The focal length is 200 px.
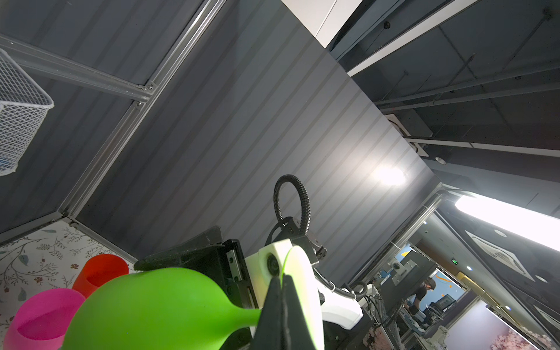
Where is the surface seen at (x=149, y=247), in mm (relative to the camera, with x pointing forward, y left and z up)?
(727, 487, -250)

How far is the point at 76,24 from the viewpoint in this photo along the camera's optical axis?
335 millimetres

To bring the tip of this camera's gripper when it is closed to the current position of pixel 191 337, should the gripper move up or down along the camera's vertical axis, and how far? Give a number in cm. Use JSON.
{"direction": "down", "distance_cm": 2.6}

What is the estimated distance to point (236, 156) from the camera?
0.689 m

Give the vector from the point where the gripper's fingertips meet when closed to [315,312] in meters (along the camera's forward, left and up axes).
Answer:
(0.047, -0.026, -0.041)

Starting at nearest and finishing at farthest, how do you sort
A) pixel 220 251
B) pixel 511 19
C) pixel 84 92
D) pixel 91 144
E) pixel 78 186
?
pixel 220 251, pixel 84 92, pixel 91 144, pixel 78 186, pixel 511 19

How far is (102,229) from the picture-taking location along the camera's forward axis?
700 mm

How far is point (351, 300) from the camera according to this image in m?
0.468

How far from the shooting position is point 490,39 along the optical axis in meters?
2.044

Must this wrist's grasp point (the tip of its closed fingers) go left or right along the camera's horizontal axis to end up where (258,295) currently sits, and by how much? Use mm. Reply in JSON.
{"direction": "left", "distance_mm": 22}

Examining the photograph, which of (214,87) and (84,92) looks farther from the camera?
(214,87)

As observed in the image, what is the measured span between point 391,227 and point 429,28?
1662mm

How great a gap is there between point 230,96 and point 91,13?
35.0 centimetres

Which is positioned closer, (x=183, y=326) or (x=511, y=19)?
(x=183, y=326)

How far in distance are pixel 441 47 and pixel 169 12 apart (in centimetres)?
324.1

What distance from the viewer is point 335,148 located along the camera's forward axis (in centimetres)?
71.6

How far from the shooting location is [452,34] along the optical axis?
228.5cm

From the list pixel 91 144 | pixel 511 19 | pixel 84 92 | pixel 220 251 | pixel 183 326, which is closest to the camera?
pixel 183 326

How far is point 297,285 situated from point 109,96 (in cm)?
64.6

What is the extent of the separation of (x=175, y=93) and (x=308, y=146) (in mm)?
471

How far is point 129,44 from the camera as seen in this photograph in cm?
45.4

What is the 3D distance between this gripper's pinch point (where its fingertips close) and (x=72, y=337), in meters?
0.114

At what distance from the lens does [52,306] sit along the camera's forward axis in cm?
35.5

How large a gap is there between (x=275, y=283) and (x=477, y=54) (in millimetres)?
3374

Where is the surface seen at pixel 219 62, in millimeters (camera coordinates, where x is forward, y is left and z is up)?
(627, 193, 338)

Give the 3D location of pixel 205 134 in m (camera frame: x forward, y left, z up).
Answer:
(0.665, 0.254, 0.128)

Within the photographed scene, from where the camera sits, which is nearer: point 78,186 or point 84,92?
point 84,92
